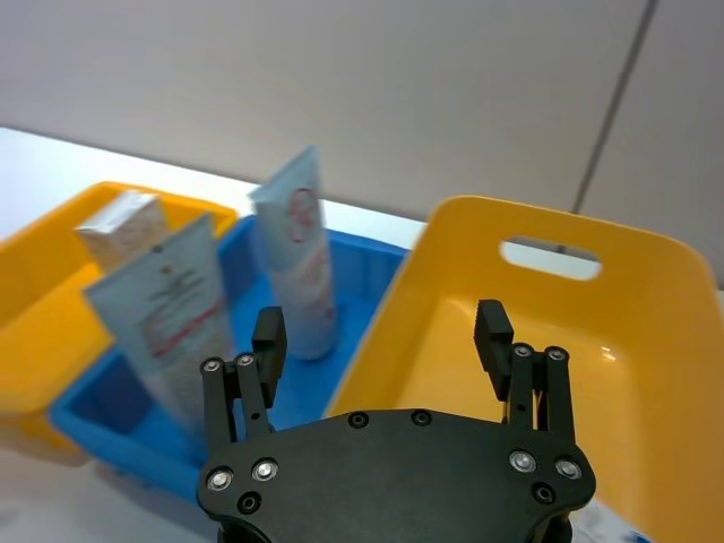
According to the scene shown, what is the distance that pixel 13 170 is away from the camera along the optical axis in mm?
627

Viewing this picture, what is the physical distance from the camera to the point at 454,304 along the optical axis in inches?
16.94

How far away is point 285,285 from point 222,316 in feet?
0.194

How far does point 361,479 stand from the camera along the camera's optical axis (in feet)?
0.338

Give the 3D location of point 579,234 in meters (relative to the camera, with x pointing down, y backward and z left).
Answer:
(-0.027, -0.345, -0.168)

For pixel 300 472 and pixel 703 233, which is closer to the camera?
pixel 300 472

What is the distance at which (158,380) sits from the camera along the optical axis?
0.802 ft

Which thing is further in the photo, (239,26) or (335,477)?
(239,26)

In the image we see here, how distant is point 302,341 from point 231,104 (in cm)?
32.4

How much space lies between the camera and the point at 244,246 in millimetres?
427

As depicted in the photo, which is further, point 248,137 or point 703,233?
point 248,137

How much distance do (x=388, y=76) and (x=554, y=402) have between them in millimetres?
379

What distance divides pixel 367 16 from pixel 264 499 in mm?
414

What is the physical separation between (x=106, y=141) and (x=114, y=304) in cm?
57.1

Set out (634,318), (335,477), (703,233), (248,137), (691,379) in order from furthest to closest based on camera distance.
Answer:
(248,137) > (703,233) > (634,318) > (691,379) > (335,477)

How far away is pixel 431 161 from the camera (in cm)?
48.1

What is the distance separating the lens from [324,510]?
0.097m

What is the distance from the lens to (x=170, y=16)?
1.571 feet

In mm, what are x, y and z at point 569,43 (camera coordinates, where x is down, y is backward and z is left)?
(-183, -356, -166)

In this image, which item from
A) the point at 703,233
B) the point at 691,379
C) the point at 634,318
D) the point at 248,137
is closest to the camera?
the point at 691,379

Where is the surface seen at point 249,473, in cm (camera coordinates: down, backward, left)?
(4.9, -10.7, 2.8)

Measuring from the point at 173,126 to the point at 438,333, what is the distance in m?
0.447

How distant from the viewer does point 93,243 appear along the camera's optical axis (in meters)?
0.358
